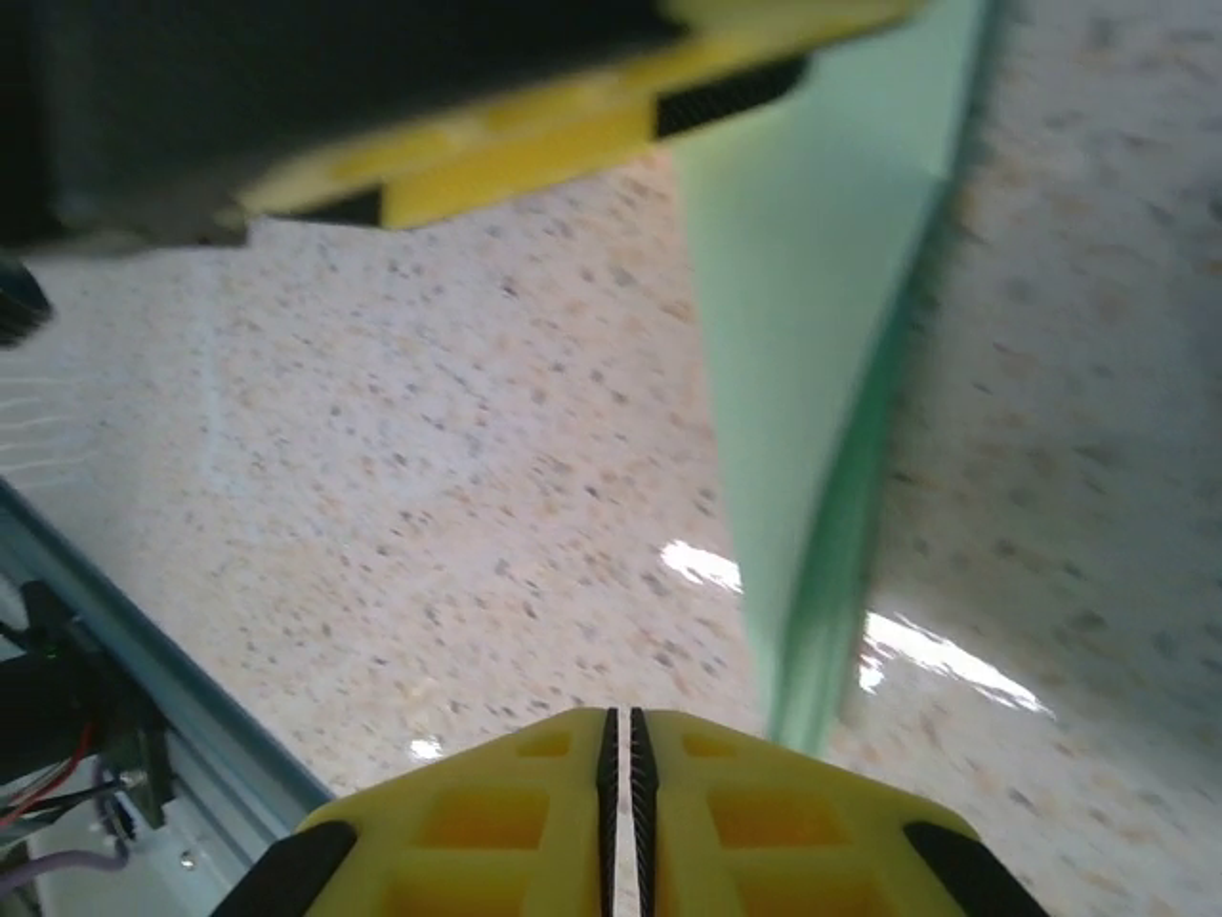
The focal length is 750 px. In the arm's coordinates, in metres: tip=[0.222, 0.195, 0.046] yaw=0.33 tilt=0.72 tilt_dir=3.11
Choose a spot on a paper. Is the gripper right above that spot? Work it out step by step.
Paper: at (812, 325)
Where the gripper would land: (782, 630)
Offset right in the image: about 0.003 m
Offset up in the image: about 0.050 m
Image right, in the arm's axes = (cos(yaw), sin(yaw)) = (cos(0.33), sin(0.33)) = (0.946, 0.324)
Image up, in the arm's axes = (-sin(yaw), cos(yaw)) = (-0.324, 0.946)
Move = offset right * image right + offset up * image up = 0.003 * (0.946, 0.324) + 0.050 * (-0.324, 0.946) = (-0.013, 0.048) m
Target = tip + move = (0.222, 0.195) + (-0.013, 0.048) = (0.209, 0.243) m
Length of the move = sqrt((-0.013)^2 + 0.048^2) = 0.050 m
Lined up (within 0.02 m)? 0.050 >= 0.02, so no
